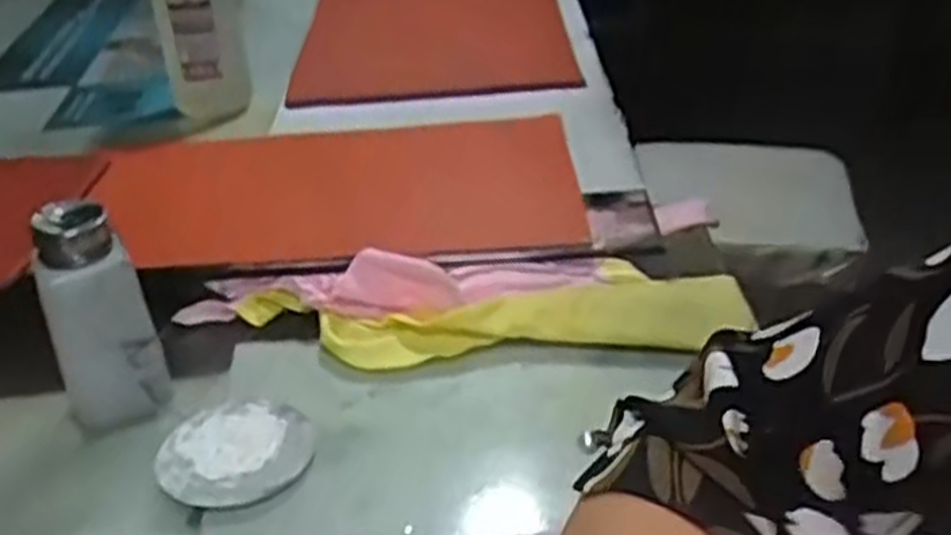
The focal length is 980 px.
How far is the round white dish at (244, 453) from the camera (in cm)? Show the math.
Edge pixels: (154, 458), (314, 452)
Real span ≈ 8.7 cm
Span in the image = √((314 - 154)² + (458 - 452)²) = 160 px
Depth = focal length · real span / span in the image = 980 · 8.7 / 160 = 53.3 cm
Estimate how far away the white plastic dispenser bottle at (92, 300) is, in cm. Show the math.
Edge pixels: (63, 200), (130, 422)
Real span ≈ 13.0 cm
Span in the image = √((130 - 63)² + (422 - 200)²) = 232 px
Depth = focal length · real span / span in the image = 980 · 13.0 / 232 = 54.9 cm
